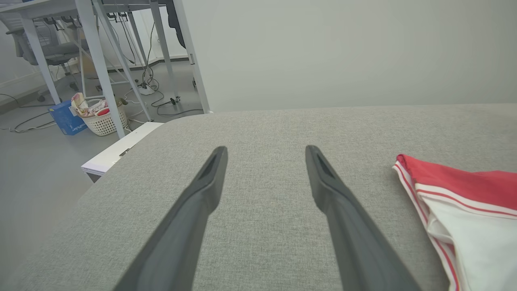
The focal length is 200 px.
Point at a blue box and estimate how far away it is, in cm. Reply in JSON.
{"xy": [70, 123], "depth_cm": 129.5}
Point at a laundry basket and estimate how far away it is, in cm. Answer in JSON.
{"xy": [99, 123], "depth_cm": 122.0}
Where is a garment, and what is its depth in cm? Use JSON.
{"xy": [463, 200], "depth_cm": 19.1}
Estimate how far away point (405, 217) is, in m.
0.200
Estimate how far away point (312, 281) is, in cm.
16.8
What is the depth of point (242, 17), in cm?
56.8
